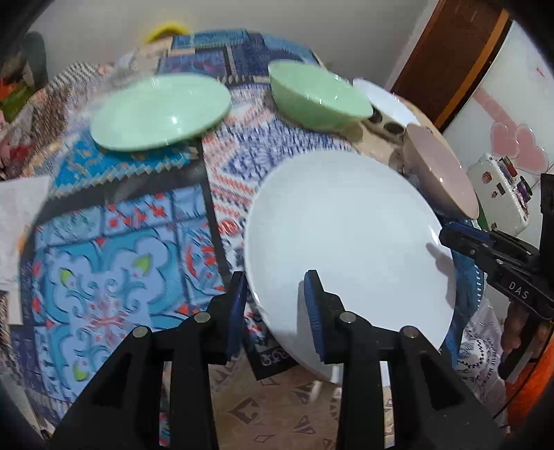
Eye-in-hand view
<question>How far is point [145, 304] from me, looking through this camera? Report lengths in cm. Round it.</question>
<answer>12</answer>
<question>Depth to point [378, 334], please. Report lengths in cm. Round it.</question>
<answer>7</answer>
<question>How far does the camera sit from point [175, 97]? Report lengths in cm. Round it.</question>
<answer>23</answer>
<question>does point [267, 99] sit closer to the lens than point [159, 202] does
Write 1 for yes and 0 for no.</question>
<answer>0</answer>
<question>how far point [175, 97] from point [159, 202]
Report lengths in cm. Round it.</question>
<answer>18</answer>
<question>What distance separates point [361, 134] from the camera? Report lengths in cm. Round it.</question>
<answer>26</answer>
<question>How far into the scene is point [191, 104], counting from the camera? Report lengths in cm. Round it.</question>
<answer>23</answer>
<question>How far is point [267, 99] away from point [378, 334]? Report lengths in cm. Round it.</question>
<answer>28</answer>
